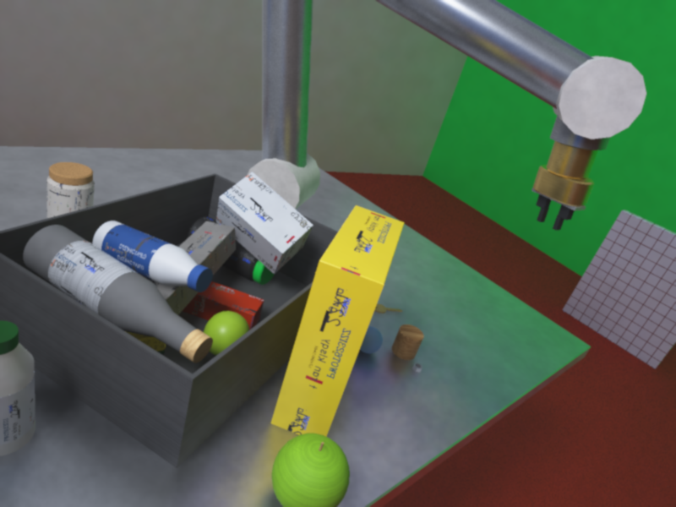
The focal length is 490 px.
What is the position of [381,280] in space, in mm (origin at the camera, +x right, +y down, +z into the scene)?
(41, 26, 459)

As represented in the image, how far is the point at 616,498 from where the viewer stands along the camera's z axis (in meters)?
1.637

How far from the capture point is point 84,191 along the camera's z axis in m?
0.758

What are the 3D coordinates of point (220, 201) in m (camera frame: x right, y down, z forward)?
(-0.170, -0.075, 0.702)

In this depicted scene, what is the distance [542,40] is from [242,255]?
54.2 centimetres

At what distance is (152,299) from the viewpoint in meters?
0.509

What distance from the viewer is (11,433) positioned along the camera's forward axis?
0.438 meters

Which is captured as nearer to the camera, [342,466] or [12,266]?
[342,466]

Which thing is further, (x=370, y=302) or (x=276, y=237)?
(x=276, y=237)

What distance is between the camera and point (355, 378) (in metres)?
0.670

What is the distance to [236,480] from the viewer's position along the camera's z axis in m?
0.488

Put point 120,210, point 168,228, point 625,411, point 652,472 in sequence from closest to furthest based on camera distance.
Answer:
point 120,210
point 168,228
point 652,472
point 625,411

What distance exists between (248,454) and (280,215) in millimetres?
330

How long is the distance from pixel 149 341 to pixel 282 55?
497 mm

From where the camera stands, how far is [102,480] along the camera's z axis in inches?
17.76

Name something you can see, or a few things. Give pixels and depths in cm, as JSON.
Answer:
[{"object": "jar", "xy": [69, 188], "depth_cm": 74.2}, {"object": "box", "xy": [263, 221], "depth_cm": 69.7}, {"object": "bottle", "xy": [151, 257], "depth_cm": 56.7}, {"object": "cylinder", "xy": [407, 342], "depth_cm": 72.3}]

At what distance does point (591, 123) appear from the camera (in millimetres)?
683

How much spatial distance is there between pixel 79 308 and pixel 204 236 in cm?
24.8
